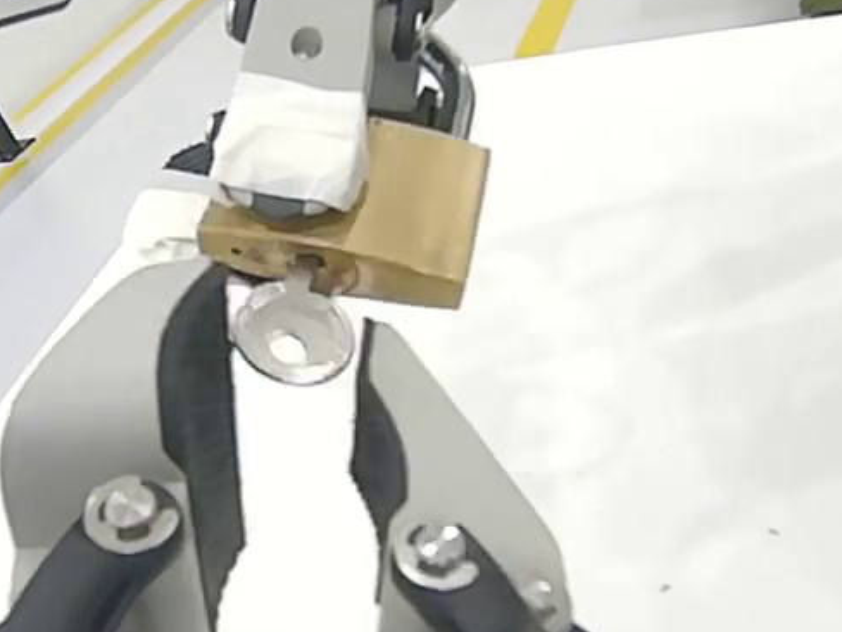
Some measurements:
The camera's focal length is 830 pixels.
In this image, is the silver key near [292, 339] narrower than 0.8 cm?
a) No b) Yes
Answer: a
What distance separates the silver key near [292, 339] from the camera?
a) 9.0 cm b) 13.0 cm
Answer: b
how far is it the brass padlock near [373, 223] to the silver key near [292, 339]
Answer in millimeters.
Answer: 22 mm
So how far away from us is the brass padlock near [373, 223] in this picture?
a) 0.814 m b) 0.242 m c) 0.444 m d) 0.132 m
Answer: d
